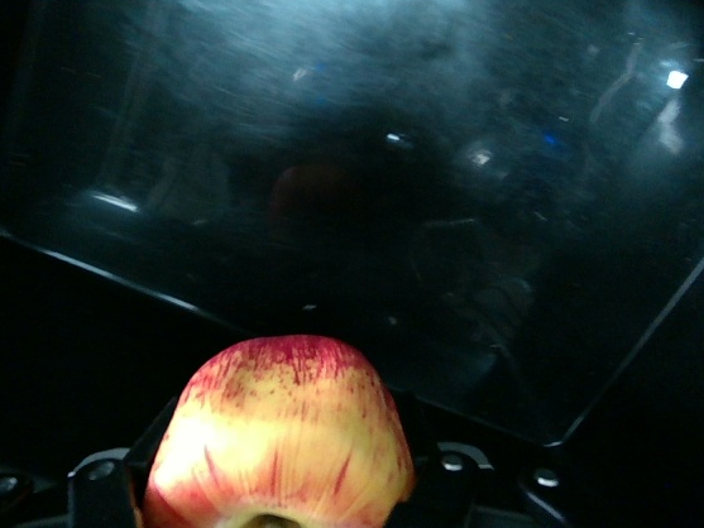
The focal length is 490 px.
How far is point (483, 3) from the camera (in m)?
0.182
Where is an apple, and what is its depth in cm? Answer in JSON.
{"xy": [286, 438], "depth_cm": 10.6}
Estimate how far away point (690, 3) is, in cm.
18.0
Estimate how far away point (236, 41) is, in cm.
18.8
